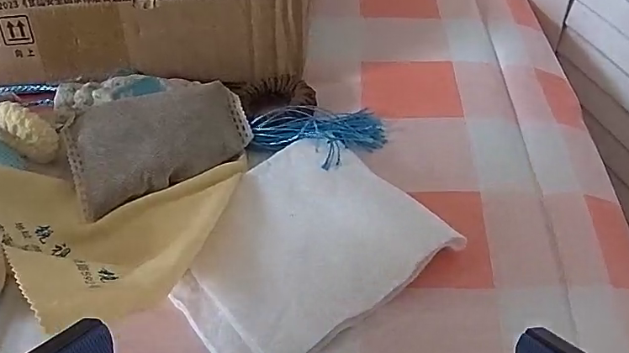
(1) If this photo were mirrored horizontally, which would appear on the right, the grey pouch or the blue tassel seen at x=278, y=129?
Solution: the grey pouch
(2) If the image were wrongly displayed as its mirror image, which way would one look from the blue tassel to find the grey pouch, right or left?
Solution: right
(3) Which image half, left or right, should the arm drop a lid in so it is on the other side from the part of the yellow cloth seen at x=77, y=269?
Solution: right
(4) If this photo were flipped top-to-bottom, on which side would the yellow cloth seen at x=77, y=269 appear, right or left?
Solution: left
